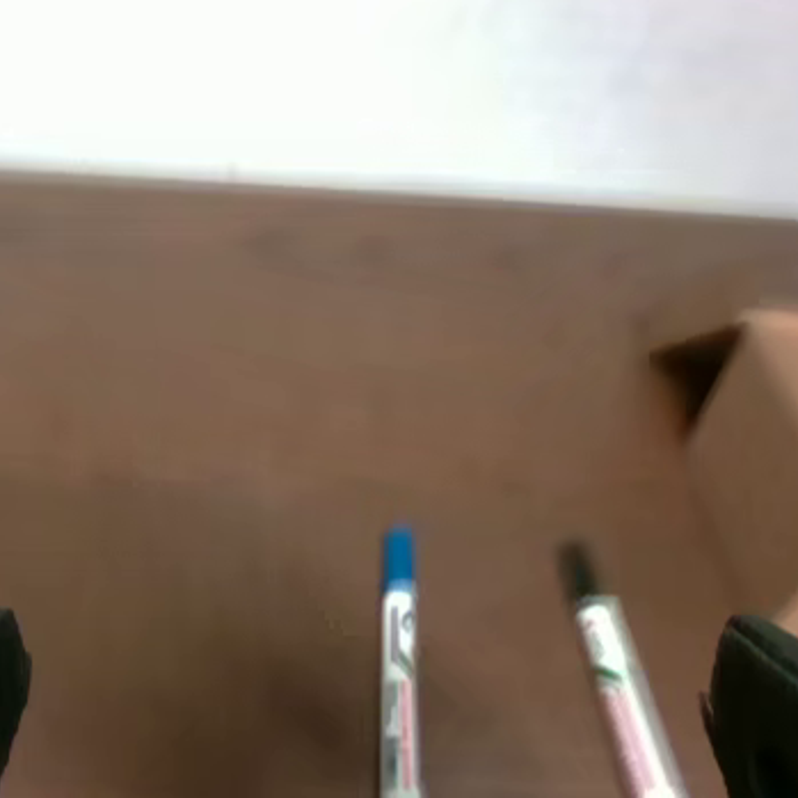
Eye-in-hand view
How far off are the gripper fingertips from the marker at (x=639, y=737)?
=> Roughly 11.6 in.
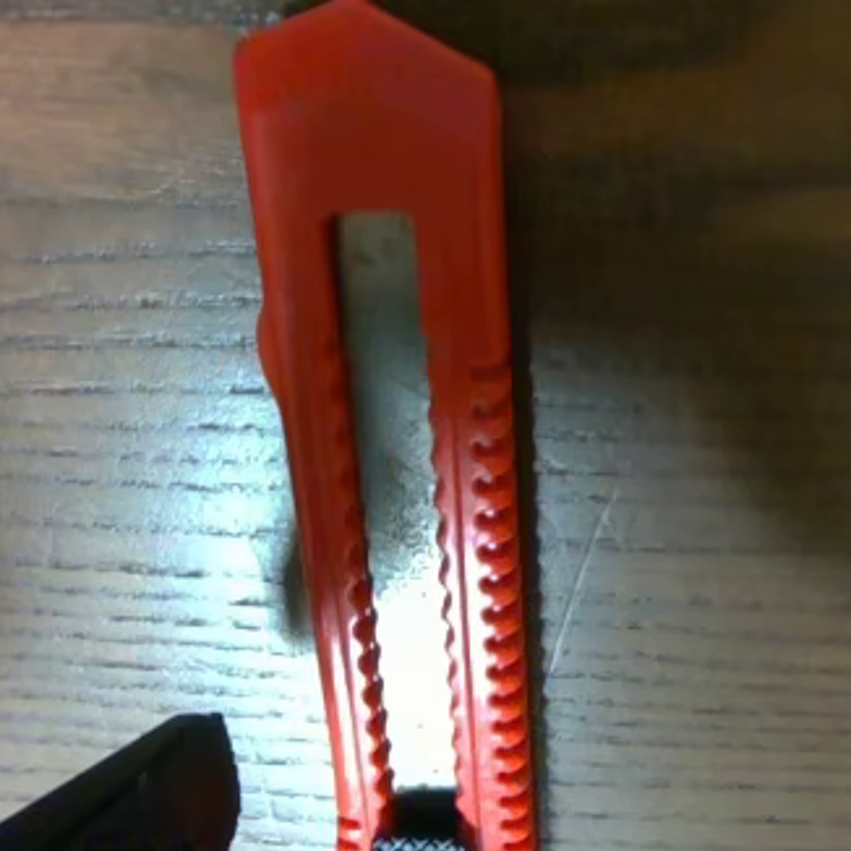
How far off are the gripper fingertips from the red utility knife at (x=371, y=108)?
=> Roughly 2.8 in.
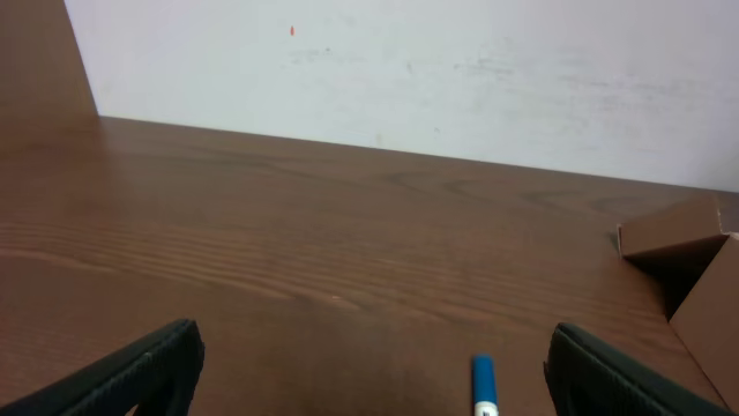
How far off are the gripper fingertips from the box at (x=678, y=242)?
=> Roughly 14.3 in.
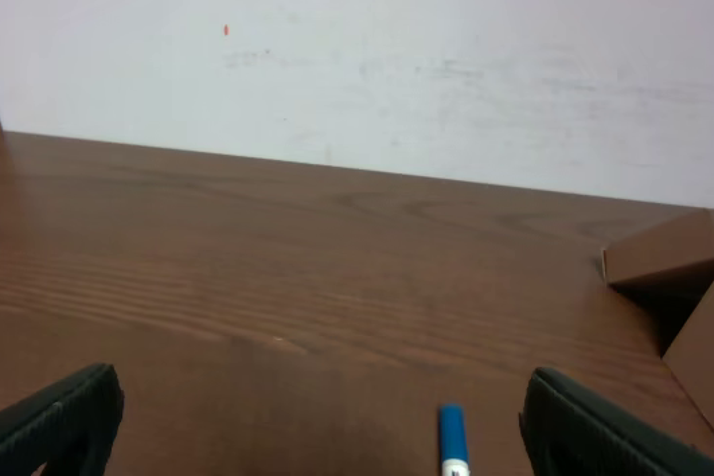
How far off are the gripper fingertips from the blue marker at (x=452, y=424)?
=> Roughly 8.3 in.
